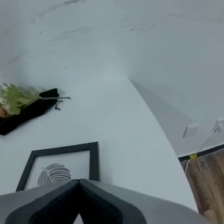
Operator: What's the z-distance of the point at (130,74) from the camera in cm?
Robot: about 47.3 centimetres
Operator: distance camera the point at (176,176)
Use cm.
Robot: about 16.6 centimetres
Operator: Depth to the point at (47,112), please. Use cm.
Robot: about 37.2 centimetres
Operator: how far apart the point at (181,66) and the point at (130,74)
Use cm.
Robot: about 22.5 centimetres
Operator: What's the length of the vector from the point at (152,160) to the point at (176,176) in cm?
Robot: about 4.7 centimetres
Operator: What is the distance between the camera and the point at (181,66) in cm?
Robot: about 47.4 centimetres
Operator: depth of the point at (182,66)
Use cm.
Robot: about 47.5 centimetres
